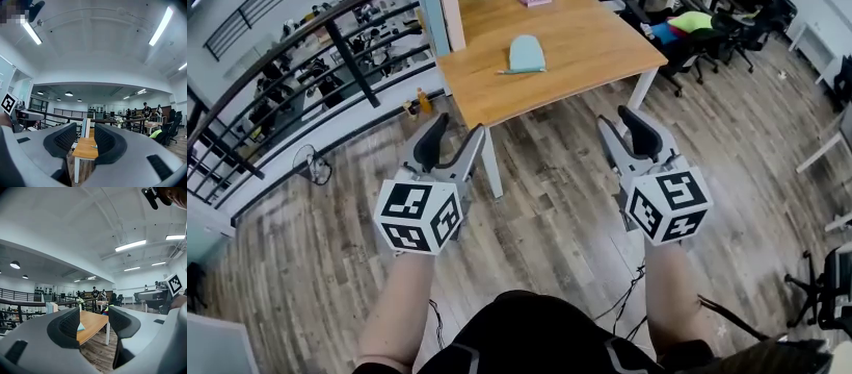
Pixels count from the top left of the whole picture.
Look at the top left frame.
(1) Can you tell if pixel 132,88 is more than 7.7 m away from the camera? (Y/N)
Solution: N
(2) Work out whether pixel 116,70 or pixel 84,103 is the more distant one.
Solution: pixel 84,103
(3) Need depth of pixel 45,78 from the camera. Roughly is fine.
Solution: 1.7 m
(4) Range to pixel 59,47? Roughly is fine.
Solution: 1.8 m
(5) how far is pixel 45,78 from pixel 116,70 in real life
Roughly is fine.
Solution: 2.8 m
